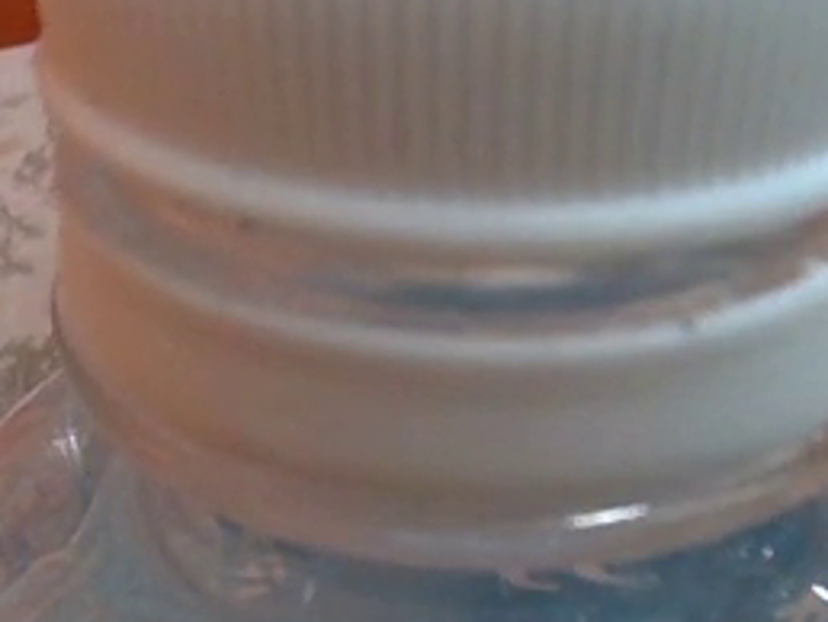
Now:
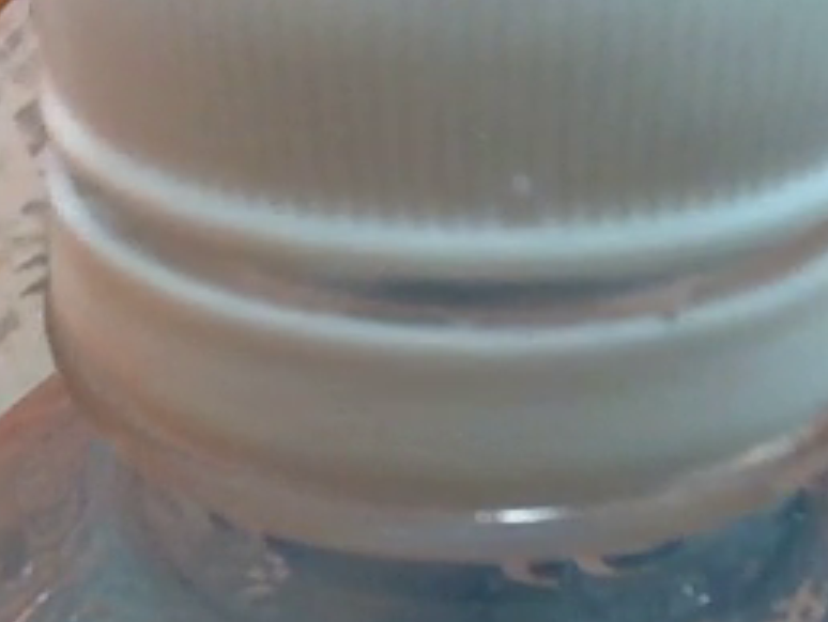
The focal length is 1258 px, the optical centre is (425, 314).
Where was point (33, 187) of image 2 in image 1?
out of view
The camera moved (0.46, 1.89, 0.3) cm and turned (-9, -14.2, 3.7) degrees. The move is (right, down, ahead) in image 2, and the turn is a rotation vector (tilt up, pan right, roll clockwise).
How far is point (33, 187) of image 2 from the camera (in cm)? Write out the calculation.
Same point in image 1: out of view, so can't triangulate
Estimated depth ≈ 52.6 cm
